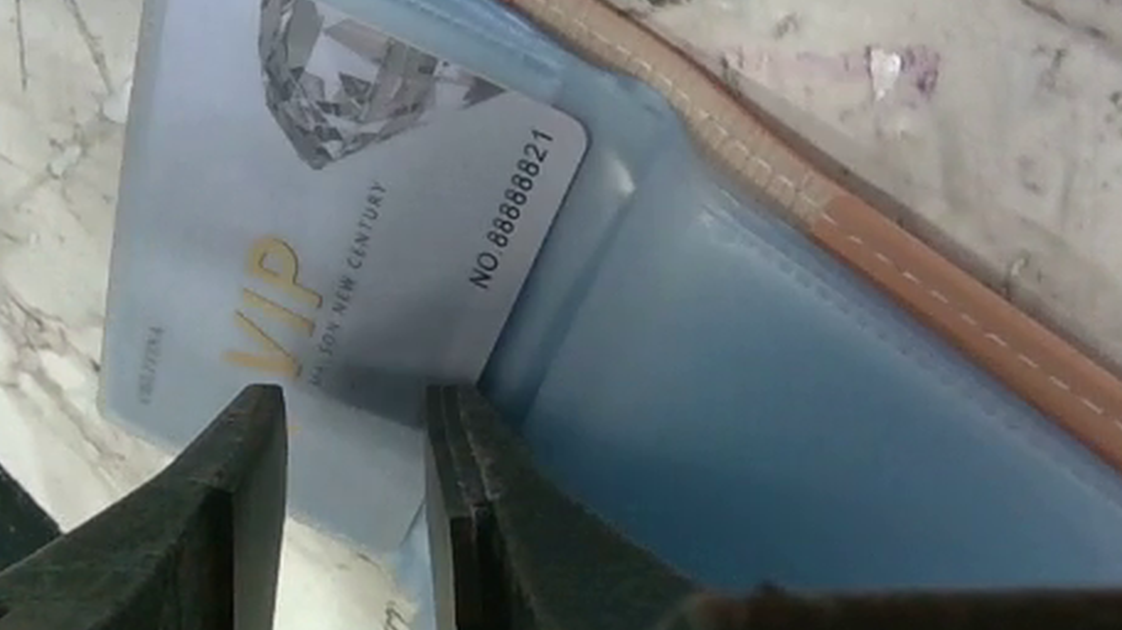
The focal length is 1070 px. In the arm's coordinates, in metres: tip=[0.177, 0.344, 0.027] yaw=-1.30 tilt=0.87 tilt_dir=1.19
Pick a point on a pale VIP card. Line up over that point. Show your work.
Pale VIP card: at (345, 175)
Spot straight below the gripper: (387, 392)
Error right in the image ≈ -0.004 m
Error up in the image ≈ 0.032 m
Image right, in the arm's axes = (cos(yaw), sin(yaw)) = (cos(-1.30), sin(-1.30)) = (0.267, -0.964)
Image up, in the arm's axes = (-sin(yaw), cos(yaw)) = (0.964, 0.267)
Move = error right × image right + error up × image up = -0.004 × (0.267, -0.964) + 0.032 × (0.964, 0.267) = (0.030, 0.012) m
New position = tip + move = (0.177, 0.344) + (0.030, 0.012) = (0.207, 0.356) m
Distance to move = √(0.030² + 0.012²) = 0.032 m
Lined up already (within 0.02 m)? 0.032 ≥ 0.02, so no
